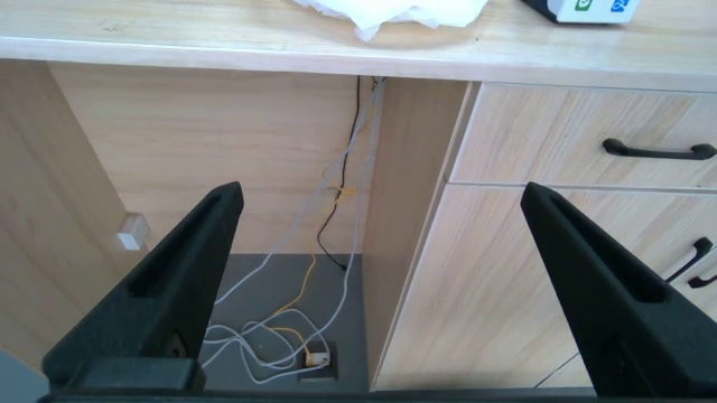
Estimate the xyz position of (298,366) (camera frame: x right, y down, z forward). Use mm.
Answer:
(-174, 462, 1066)

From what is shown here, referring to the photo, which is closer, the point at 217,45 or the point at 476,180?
the point at 217,45

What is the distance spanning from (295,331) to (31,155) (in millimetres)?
776

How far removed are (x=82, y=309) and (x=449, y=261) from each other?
3.057 ft

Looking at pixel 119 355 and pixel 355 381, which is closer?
pixel 119 355

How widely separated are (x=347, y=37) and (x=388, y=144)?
1.475 ft

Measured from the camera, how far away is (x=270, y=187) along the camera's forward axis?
42.37 inches

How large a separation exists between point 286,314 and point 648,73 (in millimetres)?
1058

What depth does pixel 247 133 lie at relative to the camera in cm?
94.3

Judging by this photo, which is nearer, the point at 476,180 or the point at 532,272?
the point at 476,180

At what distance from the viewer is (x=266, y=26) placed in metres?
0.35

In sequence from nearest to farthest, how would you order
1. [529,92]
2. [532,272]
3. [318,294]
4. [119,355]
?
1. [119,355]
2. [529,92]
3. [532,272]
4. [318,294]

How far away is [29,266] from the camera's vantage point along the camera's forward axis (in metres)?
0.77

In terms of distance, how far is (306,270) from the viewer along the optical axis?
4.129ft

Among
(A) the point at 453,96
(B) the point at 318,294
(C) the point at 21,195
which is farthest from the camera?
(B) the point at 318,294

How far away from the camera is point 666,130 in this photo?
0.40 metres

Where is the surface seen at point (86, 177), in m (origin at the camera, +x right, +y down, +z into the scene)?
(-0.688, -0.073, 0.930)

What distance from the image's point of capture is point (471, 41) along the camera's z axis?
363mm

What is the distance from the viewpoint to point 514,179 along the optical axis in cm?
43.8

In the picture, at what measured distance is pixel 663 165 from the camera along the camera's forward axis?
1.421 feet

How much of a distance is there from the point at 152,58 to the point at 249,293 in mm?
995

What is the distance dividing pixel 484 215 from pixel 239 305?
0.93 metres

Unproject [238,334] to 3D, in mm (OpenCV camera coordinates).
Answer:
(-364, 385, 1112)
